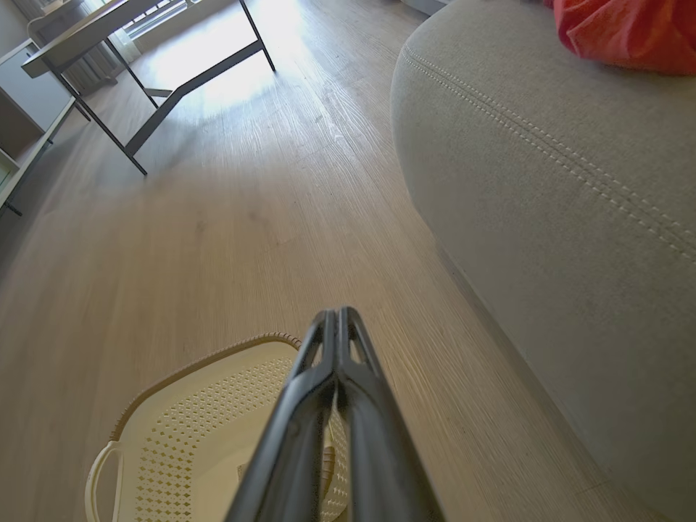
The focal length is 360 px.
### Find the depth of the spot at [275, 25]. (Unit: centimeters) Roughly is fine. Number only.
187

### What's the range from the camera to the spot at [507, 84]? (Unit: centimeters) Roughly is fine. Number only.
26

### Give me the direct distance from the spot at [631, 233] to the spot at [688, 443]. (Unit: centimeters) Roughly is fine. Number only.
12

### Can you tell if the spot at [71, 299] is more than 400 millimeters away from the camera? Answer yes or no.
yes

